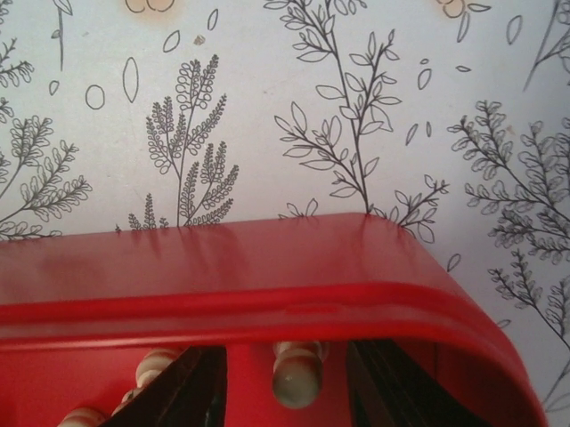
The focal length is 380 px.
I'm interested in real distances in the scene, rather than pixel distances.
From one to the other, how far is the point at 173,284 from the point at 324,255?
0.088ft

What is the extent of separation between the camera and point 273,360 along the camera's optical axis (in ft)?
0.368

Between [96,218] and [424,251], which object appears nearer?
[424,251]

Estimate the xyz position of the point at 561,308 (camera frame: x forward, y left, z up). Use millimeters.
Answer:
(106, -78, -27)

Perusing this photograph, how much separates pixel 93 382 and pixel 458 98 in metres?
0.134

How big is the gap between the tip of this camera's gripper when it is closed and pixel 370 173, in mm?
51

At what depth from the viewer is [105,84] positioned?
103 millimetres

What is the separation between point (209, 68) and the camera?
100 mm

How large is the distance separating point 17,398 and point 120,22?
0.393 ft

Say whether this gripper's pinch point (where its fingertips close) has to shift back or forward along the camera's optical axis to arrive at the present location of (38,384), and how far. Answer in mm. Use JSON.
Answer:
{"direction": "forward", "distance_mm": 25}

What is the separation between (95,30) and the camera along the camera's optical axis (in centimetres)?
10.0

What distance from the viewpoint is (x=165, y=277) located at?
0.216ft

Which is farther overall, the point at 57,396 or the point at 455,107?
the point at 57,396

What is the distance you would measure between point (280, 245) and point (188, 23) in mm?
63

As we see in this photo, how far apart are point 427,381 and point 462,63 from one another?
0.249 feet

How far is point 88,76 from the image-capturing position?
10.3 centimetres

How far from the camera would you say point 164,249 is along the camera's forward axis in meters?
0.087

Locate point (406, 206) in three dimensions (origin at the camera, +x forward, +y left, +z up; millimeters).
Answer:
(103, -33, 2)

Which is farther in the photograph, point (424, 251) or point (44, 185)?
point (44, 185)

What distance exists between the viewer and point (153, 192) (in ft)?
0.354

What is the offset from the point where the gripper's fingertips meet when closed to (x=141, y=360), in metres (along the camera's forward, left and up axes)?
(0.020, 0.046, -0.010)

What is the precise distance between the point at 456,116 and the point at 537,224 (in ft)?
0.121

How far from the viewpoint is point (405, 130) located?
100 millimetres

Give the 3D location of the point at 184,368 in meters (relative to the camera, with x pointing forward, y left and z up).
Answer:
(0.072, 0.019, -0.029)

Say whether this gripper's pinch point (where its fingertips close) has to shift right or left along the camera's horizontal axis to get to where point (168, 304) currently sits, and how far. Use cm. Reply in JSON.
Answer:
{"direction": "left", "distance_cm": 2.0}
